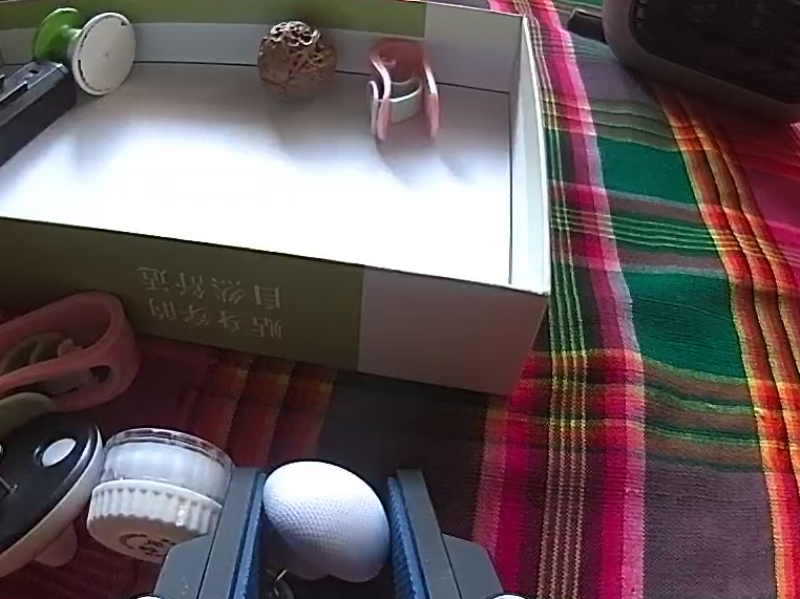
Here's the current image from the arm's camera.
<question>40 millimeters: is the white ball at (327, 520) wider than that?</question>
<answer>no</answer>
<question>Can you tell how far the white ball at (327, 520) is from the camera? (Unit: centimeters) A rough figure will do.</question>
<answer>That's 11 centimeters.</answer>
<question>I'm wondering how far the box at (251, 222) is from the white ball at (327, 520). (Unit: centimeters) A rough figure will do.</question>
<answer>Looks like 11 centimeters.</answer>
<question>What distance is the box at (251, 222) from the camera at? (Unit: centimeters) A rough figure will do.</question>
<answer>Its depth is about 19 centimeters.</answer>
